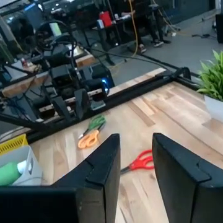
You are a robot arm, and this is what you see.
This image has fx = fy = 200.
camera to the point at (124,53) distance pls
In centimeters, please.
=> Maybe 520.1 cm.
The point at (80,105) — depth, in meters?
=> Close to 0.510 m.
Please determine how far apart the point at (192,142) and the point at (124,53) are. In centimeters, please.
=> ~499.3 cm
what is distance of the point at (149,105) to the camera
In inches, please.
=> Somewhere near 27.2 in.
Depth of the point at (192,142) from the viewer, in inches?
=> I'd estimate 18.5 in.
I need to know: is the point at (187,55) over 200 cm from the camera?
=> yes
